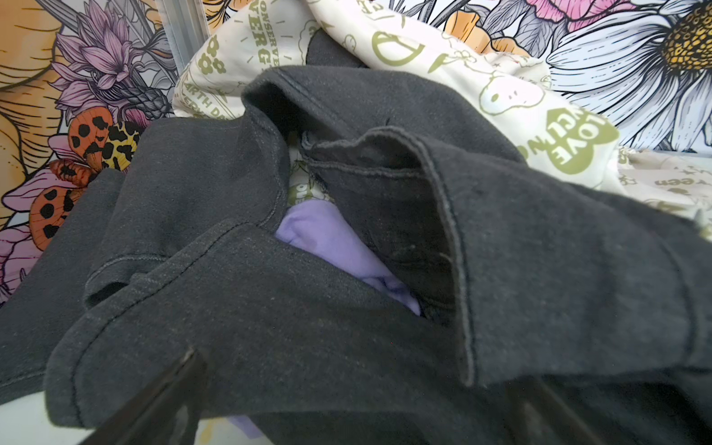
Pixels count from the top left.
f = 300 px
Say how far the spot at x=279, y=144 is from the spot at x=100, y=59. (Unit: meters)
0.275 metres
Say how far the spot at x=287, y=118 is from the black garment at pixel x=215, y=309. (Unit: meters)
0.098 metres
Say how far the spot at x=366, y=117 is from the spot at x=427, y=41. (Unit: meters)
0.071 metres
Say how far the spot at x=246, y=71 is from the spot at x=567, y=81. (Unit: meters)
0.391 metres
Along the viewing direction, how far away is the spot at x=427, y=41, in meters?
0.172 metres
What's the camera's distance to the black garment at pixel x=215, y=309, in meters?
0.135 metres
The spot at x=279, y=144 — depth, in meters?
0.163 metres
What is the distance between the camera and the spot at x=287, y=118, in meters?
0.168 metres
